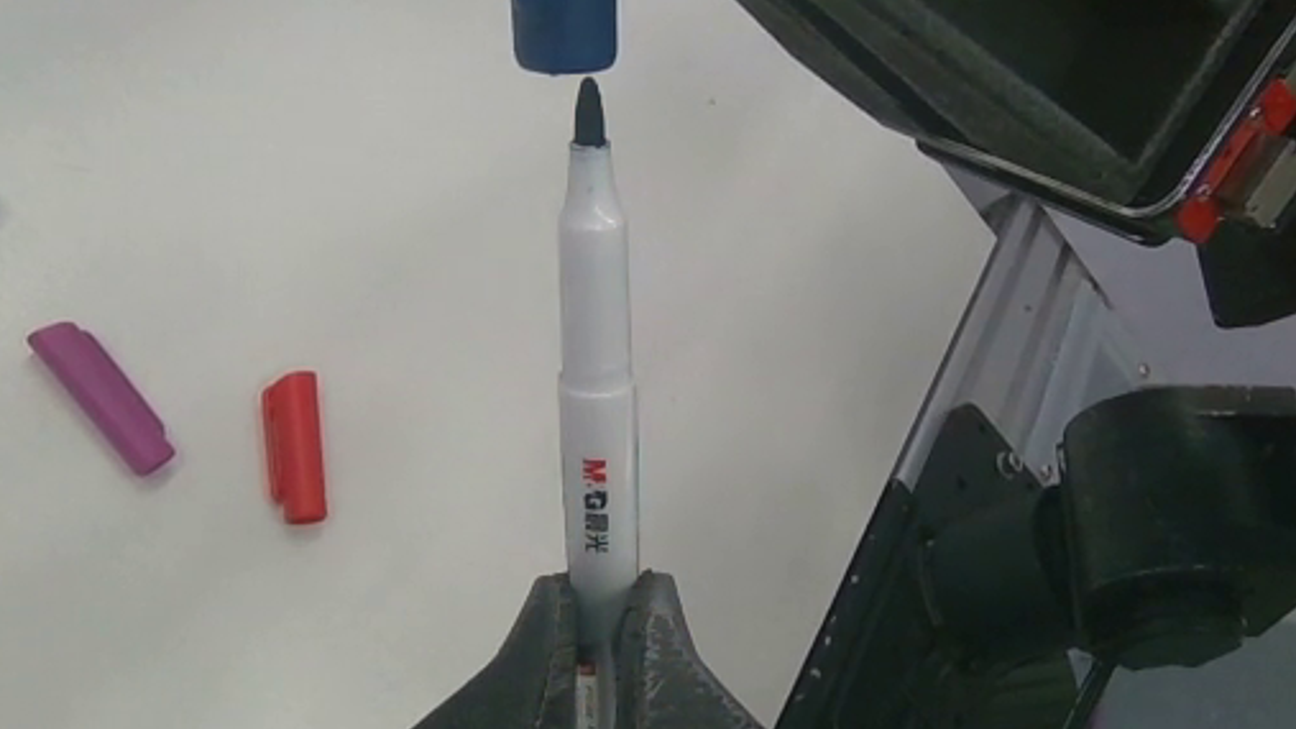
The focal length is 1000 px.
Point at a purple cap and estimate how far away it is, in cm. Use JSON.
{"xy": [65, 346], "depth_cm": 23.8}
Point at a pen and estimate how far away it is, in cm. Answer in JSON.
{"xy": [596, 372], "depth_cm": 12.0}
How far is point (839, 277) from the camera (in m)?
0.469
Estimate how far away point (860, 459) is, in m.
0.431
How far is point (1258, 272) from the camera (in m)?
0.207
